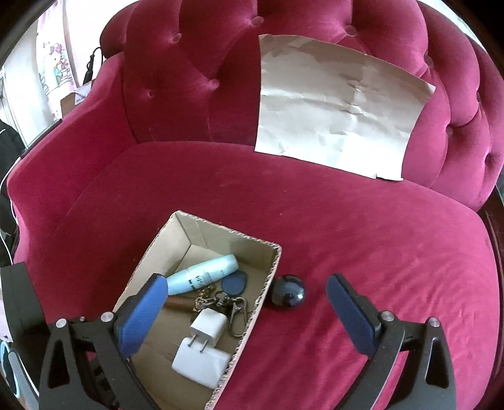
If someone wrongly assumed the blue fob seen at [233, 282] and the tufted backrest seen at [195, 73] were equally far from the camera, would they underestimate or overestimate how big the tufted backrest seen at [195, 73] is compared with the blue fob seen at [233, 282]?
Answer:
underestimate
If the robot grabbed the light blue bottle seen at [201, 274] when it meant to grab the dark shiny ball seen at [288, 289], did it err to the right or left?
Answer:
left
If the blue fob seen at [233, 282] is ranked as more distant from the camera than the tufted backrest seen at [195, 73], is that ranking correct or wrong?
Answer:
wrong
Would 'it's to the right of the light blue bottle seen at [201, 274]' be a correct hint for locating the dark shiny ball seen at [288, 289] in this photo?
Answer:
yes
